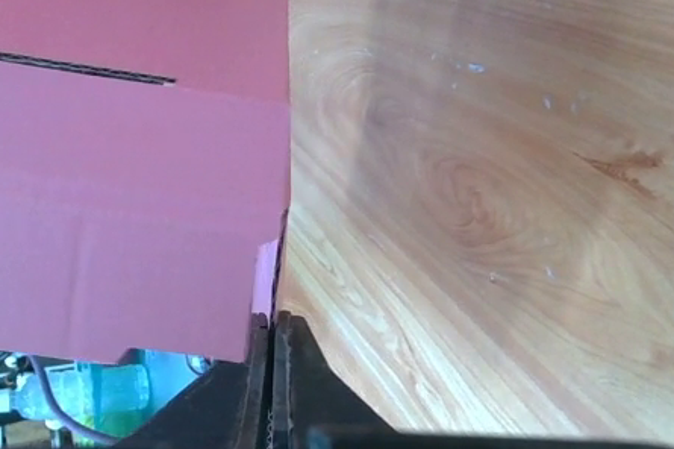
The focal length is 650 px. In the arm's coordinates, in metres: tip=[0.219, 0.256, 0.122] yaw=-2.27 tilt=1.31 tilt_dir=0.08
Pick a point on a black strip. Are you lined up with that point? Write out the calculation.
Black strip: at (81, 69)
Where the gripper would land if lowered vertically: (611, 293)
Offset right in the image ≈ 0.007 m, ignoring height (the point only appears left of the landing spot because of the viewpoint)
Offset up in the image ≈ 0.055 m
Image right, in the arm's axes = (cos(yaw), sin(yaw)) = (cos(-2.27), sin(-2.27)) = (-0.644, -0.765)
Image up, in the arm's axes = (-sin(yaw), cos(yaw)) = (0.765, -0.644)
Move = offset right × image right + offset up × image up = 0.007 × (-0.644, -0.765) + 0.055 × (0.765, -0.644) = (0.038, -0.041) m
Target = tip + move = (0.219, 0.256) + (0.038, -0.041) = (0.257, 0.215) m
Distance to move = √(0.038² + (-0.041)²) = 0.056 m
Lined up (within 0.02 m)? 0.056 ≥ 0.02, so no
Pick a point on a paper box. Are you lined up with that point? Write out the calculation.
Paper box: at (46, 149)
Where the gripper would land if lowered vertically: (611, 293)
Offset right in the image ≈ 0.020 m, ignoring height (the point only appears left of the landing spot because of the viewpoint)
Offset up in the image ≈ 0.040 m
Image right, in the arm's axes = (cos(yaw), sin(yaw)) = (cos(-2.27), sin(-2.27)) = (-0.644, -0.765)
Image up, in the arm's axes = (-sin(yaw), cos(yaw)) = (0.765, -0.644)
Move = offset right × image right + offset up × image up = 0.020 × (-0.644, -0.765) + 0.040 × (0.765, -0.644) = (0.018, -0.041) m
Target = tip + move = (0.219, 0.256) + (0.018, -0.041) = (0.237, 0.215) m
Distance to move = √(0.018² + (-0.041)²) = 0.045 m
Lined up (within 0.02 m)? 0.045 ≥ 0.02, so no
